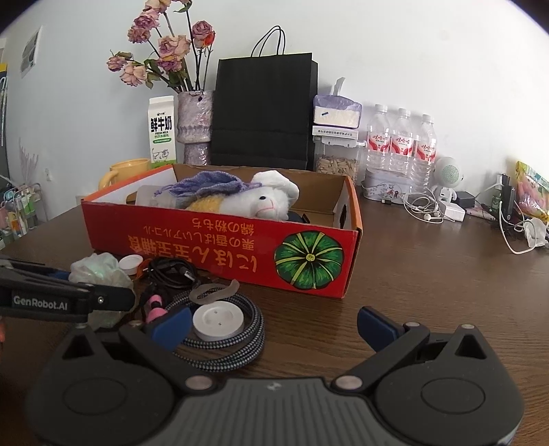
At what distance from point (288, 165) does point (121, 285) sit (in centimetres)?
48.1

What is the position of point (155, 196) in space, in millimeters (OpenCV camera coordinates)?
(-144, -61, 279)

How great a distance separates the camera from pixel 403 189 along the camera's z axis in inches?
19.87

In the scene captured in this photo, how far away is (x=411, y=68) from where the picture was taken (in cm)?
46.5

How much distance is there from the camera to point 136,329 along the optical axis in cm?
7.9

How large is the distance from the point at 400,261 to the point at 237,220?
8.37 inches

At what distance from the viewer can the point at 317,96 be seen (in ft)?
1.530

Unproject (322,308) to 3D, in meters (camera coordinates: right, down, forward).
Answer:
(0.041, 0.054, 0.217)

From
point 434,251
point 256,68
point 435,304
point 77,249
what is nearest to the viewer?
point 435,304

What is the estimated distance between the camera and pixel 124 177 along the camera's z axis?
434mm

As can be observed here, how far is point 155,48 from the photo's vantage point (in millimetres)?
606

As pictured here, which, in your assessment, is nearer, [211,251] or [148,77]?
[211,251]

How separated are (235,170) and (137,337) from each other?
0.381 meters

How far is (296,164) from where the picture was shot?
0.568m

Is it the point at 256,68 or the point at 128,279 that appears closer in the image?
the point at 128,279

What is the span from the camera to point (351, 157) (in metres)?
0.527

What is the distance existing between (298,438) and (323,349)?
0.487ft

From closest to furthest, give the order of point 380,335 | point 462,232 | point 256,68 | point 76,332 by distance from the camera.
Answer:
point 76,332 → point 380,335 → point 462,232 → point 256,68

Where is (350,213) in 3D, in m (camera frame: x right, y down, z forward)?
(0.079, -0.036, 0.258)

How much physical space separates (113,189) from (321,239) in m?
0.296

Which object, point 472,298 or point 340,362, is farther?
point 472,298

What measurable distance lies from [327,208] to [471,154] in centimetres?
49.5

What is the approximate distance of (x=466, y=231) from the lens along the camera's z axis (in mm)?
417
